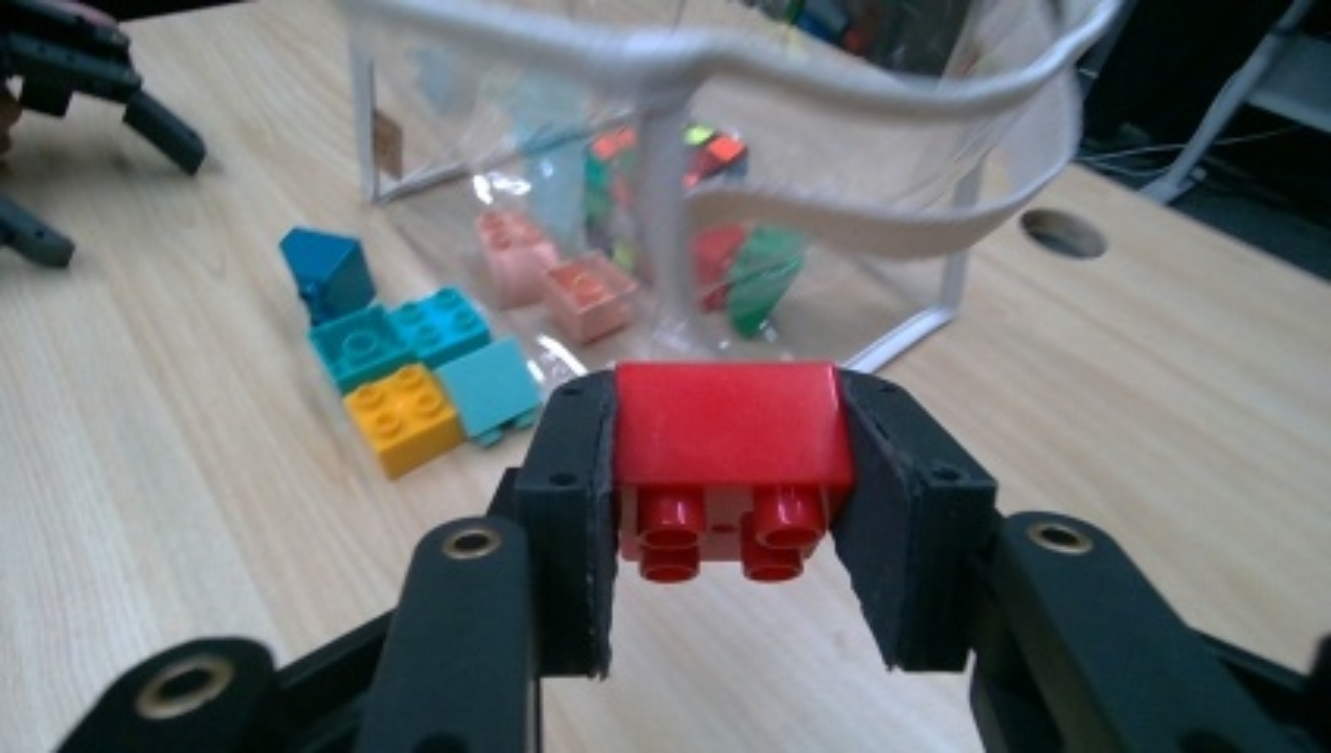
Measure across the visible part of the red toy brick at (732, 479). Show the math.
Actual span ≈ 2.7 cm
Edge pixels: (732, 365), (732, 560)
Apparent span = 560 - 365 = 195 px
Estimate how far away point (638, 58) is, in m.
0.109
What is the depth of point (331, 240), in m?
0.295
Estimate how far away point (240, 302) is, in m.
0.309
